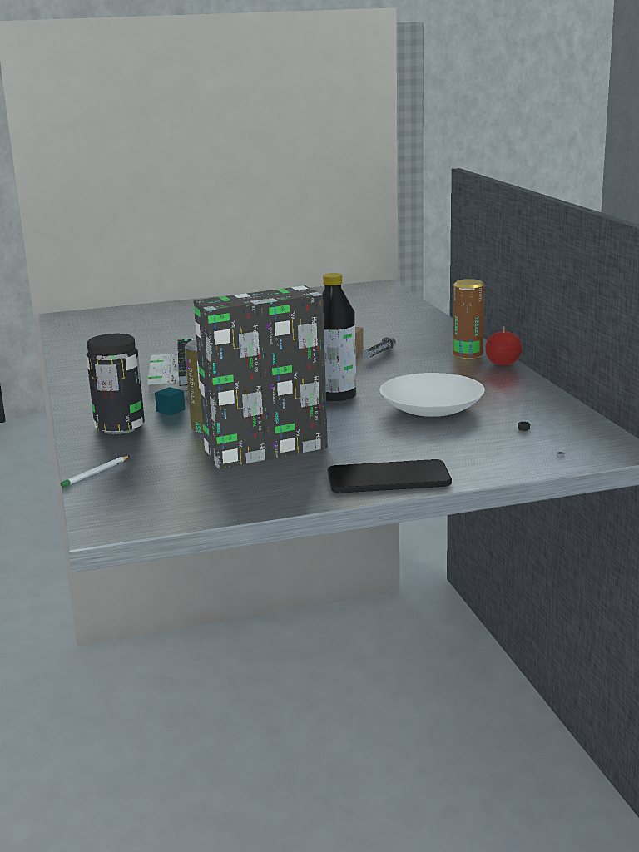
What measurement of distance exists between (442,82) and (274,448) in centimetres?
372.8

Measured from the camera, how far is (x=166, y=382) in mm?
1773

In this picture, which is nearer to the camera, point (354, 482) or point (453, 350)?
point (354, 482)

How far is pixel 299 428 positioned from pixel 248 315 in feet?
0.596

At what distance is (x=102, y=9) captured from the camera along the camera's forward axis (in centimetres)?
383.4

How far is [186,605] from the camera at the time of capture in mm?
2612

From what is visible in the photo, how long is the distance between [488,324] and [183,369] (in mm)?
829

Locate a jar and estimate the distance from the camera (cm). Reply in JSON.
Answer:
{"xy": [115, 383], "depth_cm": 156.7}

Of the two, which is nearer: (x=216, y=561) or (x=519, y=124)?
(x=216, y=561)

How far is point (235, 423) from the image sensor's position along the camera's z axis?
4.763 feet

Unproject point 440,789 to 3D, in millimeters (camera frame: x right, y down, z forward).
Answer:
(232, 695, 2057)

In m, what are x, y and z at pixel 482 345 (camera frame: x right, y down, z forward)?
(0.285, -0.141, 1.884)

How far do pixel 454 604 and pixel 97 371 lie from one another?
141.1 cm

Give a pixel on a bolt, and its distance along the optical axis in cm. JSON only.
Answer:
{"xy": [380, 347], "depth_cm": 191.5}

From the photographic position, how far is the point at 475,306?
1.846m

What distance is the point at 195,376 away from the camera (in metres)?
1.554

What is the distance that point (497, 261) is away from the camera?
2.262 meters

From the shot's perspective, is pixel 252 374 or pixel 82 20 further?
pixel 82 20

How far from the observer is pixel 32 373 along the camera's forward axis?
4.058 metres
